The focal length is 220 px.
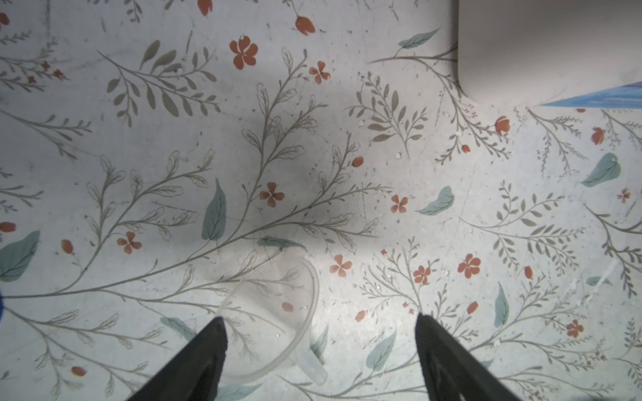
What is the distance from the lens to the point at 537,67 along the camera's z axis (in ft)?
0.332

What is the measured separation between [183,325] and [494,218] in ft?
0.715

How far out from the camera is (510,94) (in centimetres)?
12.7

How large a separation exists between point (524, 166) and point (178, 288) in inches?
9.58

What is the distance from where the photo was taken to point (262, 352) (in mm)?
148

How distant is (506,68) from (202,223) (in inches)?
7.16

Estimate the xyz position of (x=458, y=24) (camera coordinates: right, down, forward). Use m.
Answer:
(0.085, -0.103, 0.140)

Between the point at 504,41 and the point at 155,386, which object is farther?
the point at 504,41

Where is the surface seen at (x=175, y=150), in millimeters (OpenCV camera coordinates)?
(-86, -27, 132)

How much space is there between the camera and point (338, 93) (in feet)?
0.459

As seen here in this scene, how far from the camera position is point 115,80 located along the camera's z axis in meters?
0.126

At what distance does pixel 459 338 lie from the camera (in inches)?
6.44

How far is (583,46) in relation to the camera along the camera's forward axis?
0.085 m

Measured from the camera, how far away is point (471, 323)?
0.164 metres

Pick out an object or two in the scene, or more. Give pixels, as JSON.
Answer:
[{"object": "clear funnel", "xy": [274, 305]}]

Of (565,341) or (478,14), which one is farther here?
(565,341)

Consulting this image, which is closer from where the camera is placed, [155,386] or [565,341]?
[155,386]

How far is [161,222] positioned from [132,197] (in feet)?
0.067
